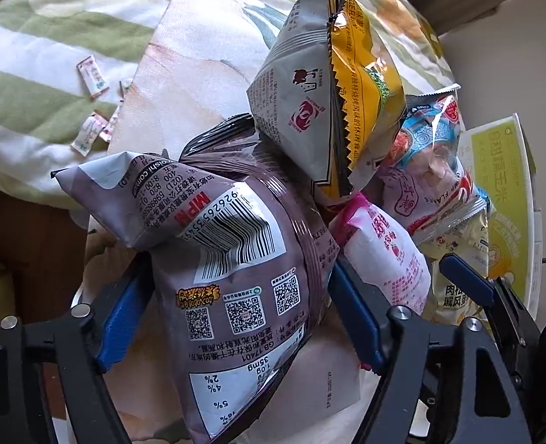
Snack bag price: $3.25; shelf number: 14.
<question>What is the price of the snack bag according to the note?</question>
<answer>$3.25</answer>
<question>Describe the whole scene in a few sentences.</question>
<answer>A dark purple-brown snack bag with a barcode and several square codes on its back lies between black and blue gripper fingers. Around it are other colorful snack packages, including a silver and yellow one and a pink and white one. They rest on a surface with a light cloth, and a green and white striped fabric and small wrappers are at the upper left.</answer>
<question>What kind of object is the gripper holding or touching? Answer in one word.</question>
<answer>Bag</answer>
<question>i need the depth for the purple-brown bag at (243, 270)
In inches, please. Reply in plain English.</question>
<answer>Maybe 3.1 inches.</answer>
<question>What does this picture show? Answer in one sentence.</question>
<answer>It shows a gripper around a dark snack package, with several other colorful packages beside it.</answer>
<question>I need the actual distance from the surface at (35, 82) to the purple-brown bag at (243, 270), not the on-screen one. In inches, please. Reply in plain English.</question>
<answer>Somewhere around 14.7 inches.</answer>
<question>Quick one: the yellow bag at (367, 91) or the surface at (419, 72), which is farther out from the camera? Reply in plain English.</question>
<answer>The surface at (419, 72) is deeper.</answer>
